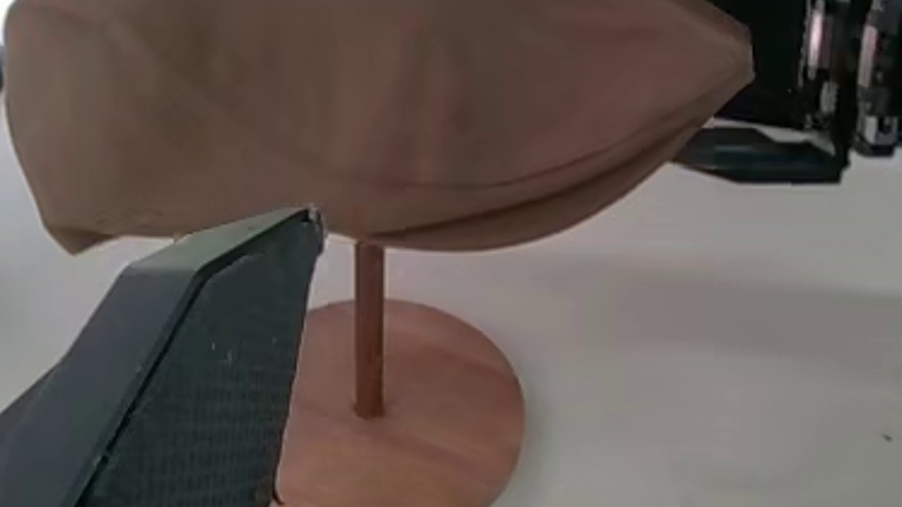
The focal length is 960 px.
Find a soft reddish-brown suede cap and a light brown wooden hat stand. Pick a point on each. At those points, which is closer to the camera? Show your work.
Soft reddish-brown suede cap: at (362, 32), depth ≈ 25.1 cm
Light brown wooden hat stand: at (406, 421), depth ≈ 41.1 cm
Depths: 25.1 < 41.1
Closer to the camera: soft reddish-brown suede cap
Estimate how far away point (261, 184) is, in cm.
25.1
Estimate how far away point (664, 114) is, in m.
0.250
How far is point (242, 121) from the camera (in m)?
0.252
